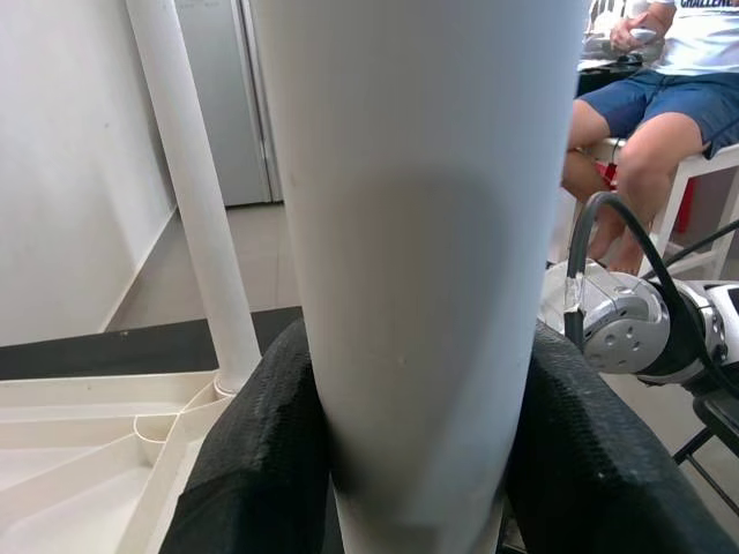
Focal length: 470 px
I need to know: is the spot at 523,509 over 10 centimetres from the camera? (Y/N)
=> N
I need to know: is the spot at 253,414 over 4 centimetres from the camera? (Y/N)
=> Y
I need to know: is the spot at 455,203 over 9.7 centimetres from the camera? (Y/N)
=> N
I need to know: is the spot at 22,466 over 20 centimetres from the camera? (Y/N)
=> Y
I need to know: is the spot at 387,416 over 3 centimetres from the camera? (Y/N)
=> Y
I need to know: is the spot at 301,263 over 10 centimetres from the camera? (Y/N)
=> N
